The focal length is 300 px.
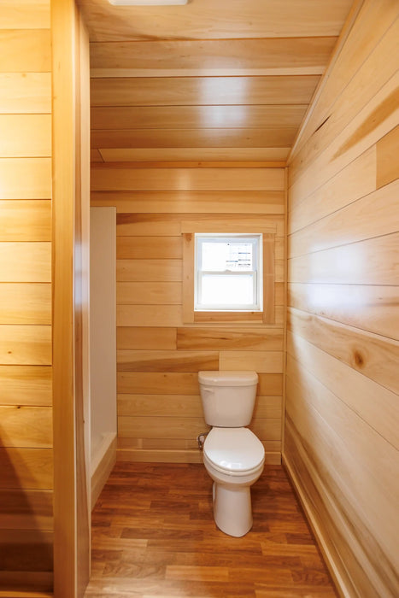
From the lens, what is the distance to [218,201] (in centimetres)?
218

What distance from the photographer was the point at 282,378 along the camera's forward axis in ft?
7.30

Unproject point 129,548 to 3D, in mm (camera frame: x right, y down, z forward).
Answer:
(-355, 1264, 1519)

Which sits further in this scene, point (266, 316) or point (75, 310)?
point (266, 316)

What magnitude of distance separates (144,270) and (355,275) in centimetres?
147

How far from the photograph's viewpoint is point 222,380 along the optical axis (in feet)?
6.64

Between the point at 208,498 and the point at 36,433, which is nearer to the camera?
the point at 36,433

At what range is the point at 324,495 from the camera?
4.81 feet

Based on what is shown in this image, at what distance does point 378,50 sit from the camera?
100cm

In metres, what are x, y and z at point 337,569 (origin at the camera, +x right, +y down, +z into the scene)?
(0.60, 1.19, 1.31)

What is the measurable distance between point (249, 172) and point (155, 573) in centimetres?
239

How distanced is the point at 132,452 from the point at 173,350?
83cm

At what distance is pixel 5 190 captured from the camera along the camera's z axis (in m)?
1.22

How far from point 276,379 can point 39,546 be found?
5.37ft

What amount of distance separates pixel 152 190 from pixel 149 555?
2185mm

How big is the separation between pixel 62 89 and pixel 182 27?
1.89ft

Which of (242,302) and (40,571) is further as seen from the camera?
(242,302)

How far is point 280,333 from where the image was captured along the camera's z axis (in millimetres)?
2221

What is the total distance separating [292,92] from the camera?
1581 mm

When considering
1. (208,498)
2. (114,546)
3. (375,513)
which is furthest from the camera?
(208,498)

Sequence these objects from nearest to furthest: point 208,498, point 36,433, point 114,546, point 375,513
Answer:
point 375,513 < point 36,433 < point 114,546 < point 208,498

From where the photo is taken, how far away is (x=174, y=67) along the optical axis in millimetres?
1441

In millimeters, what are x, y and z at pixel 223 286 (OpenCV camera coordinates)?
(187, -97, 2336)
